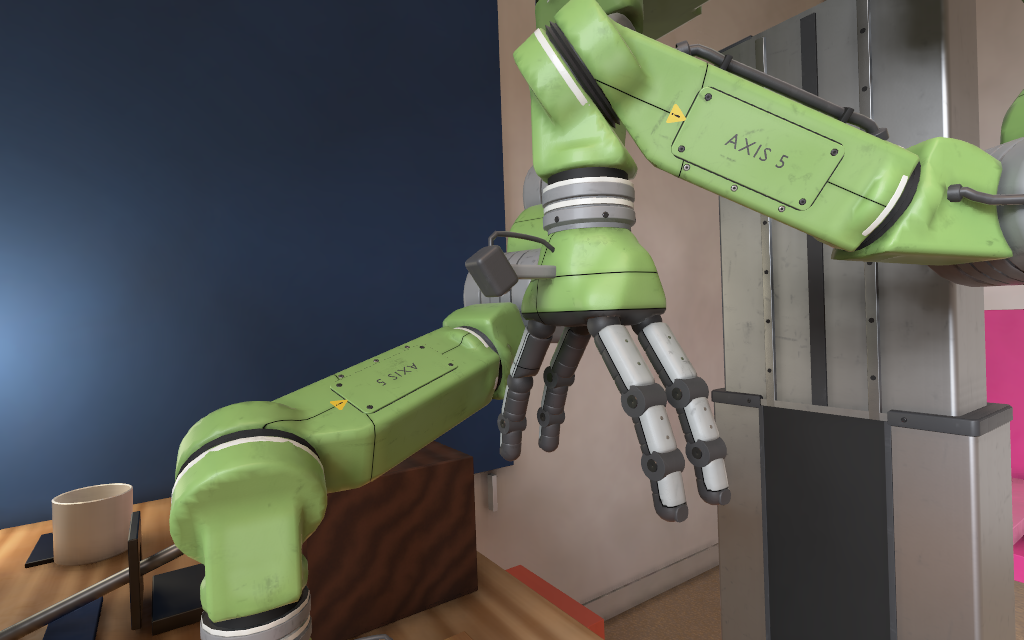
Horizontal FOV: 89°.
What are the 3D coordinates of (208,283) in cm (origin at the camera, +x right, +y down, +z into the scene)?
(-67.9, -8.2, 116.7)

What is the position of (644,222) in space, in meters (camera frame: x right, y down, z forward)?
(0.519, -0.382, 2.044)

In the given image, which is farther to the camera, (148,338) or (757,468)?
(148,338)

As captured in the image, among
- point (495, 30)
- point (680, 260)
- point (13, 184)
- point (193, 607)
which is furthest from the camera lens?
point (680, 260)

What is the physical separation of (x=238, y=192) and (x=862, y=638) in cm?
135.3

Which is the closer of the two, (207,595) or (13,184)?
(207,595)

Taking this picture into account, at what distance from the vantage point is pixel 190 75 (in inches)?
45.36

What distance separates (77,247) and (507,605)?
106.8 centimetres

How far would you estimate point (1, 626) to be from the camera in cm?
65.1

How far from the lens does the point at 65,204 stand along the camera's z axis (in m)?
1.03

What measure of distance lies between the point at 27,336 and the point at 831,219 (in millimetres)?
1314

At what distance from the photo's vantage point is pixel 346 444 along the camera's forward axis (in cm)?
33.4

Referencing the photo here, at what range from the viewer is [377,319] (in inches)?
54.48

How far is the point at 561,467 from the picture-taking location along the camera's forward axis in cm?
179.4

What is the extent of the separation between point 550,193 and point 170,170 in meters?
1.13

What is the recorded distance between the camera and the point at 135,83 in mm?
1097

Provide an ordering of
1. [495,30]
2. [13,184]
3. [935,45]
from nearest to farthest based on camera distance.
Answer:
[935,45], [13,184], [495,30]

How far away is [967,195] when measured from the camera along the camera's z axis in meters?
0.31

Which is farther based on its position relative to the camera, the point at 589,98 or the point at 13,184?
the point at 13,184

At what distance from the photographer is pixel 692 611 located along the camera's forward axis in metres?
1.93

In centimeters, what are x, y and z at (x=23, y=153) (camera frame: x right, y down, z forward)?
(-93.4, -31.8, 99.7)

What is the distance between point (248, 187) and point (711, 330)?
185.8 centimetres

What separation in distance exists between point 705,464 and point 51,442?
4.097ft
